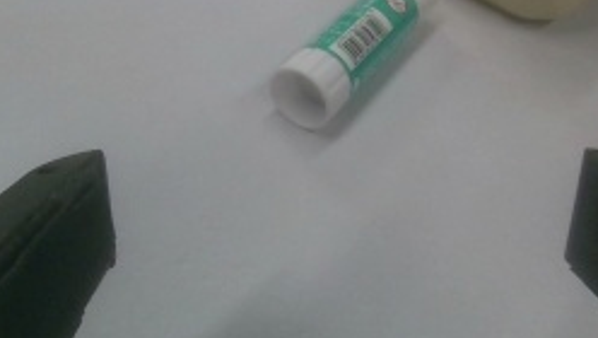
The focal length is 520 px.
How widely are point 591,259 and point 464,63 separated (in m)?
0.14

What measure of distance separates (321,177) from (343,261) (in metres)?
0.03

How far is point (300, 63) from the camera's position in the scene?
0.567 feet

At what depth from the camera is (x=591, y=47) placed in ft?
0.78

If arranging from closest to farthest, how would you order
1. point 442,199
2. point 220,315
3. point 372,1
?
point 220,315 → point 442,199 → point 372,1

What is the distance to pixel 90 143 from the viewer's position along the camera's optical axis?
173 mm

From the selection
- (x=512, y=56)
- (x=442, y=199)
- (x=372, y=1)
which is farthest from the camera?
(x=512, y=56)

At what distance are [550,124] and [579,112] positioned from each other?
0.02 m

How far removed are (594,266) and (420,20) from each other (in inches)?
6.63

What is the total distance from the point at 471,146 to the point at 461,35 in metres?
0.07

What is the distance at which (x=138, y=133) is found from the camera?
17.8 cm

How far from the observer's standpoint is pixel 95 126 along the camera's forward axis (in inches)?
7.01

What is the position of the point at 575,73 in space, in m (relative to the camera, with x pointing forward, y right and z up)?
(0.223, 0.118, 0.041)

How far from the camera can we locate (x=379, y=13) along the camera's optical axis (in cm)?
19.6

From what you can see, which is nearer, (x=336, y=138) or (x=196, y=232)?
(x=196, y=232)

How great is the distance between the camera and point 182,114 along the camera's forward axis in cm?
18.6

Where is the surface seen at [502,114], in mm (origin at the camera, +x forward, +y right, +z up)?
(203, 79, 21)

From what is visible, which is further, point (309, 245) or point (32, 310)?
point (309, 245)

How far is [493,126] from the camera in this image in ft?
0.65

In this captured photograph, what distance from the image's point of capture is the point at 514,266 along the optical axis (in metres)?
0.16

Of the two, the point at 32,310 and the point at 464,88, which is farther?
the point at 464,88

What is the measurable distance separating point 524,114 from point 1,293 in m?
0.19

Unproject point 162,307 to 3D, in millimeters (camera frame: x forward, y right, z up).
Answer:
(141, -37, -37)
